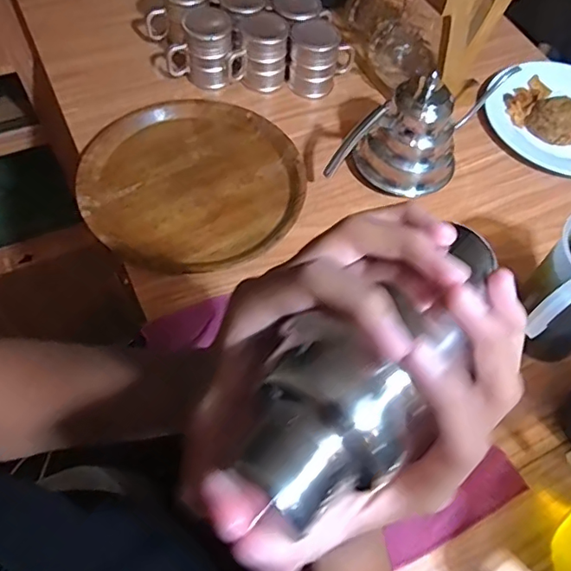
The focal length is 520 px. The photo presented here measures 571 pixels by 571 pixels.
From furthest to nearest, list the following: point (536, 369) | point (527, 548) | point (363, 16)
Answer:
point (363, 16) > point (536, 369) > point (527, 548)

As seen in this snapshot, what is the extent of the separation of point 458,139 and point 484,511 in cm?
53.6

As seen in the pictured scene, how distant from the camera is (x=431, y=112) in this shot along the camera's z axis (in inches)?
25.45

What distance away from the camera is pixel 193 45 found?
776 mm

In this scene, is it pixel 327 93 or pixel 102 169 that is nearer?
pixel 102 169

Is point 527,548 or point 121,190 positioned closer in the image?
point 527,548

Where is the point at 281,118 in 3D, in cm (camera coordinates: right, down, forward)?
(-0.5, -25.9, 81.7)

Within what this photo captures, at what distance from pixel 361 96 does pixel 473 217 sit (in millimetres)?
279

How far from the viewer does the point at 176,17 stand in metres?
0.78

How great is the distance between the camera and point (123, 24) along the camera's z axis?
0.90 m

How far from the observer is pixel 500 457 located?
549 millimetres

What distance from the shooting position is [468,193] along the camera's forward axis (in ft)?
2.43

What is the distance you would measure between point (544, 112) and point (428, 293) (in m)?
0.71

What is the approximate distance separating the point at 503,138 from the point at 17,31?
2.645 ft

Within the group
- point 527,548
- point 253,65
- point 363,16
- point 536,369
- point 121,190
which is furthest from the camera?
point 363,16

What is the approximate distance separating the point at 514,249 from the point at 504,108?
0.27 m

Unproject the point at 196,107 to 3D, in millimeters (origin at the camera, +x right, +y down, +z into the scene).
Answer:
(-129, -260, 774)

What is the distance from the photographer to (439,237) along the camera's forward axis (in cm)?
23.6

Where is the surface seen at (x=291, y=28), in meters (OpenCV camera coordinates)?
(0.009, -0.370, 0.759)

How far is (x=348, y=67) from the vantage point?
82.8 cm

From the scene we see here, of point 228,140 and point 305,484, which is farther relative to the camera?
point 228,140

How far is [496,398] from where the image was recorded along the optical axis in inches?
8.51

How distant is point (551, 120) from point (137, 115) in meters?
0.61
